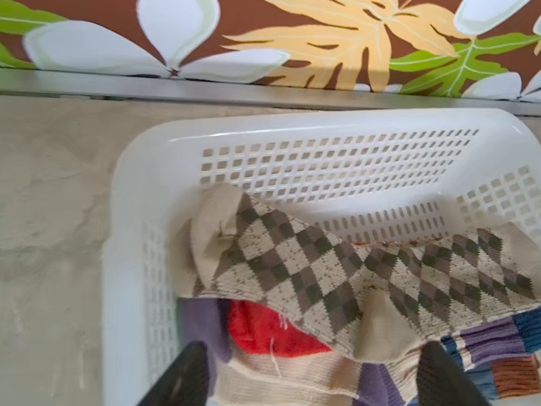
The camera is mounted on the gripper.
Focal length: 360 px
How far am I from the basket at <384, 173>, measured at the fingertips (metres)?
0.262 meters.

Ignoring left-right and up-down, how far ahead of the fingers along the gripper's axis is the argyle sock at <377, 299> (metres)?
0.122 meters.

Which way is the argyle sock at <377, 299>, left or right of the gripper jaws?
Right.

